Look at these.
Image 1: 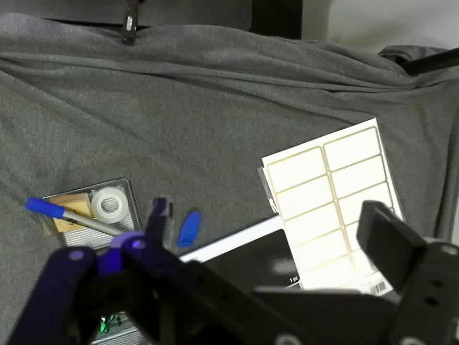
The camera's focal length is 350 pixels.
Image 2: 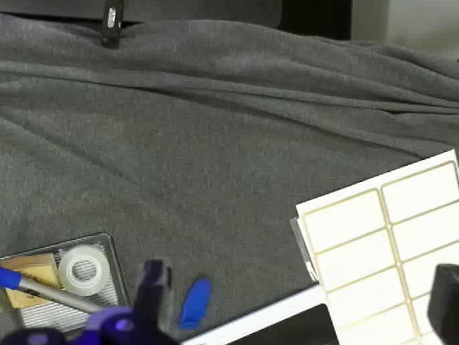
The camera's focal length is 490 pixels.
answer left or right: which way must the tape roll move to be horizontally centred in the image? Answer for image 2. right
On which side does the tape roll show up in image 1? left
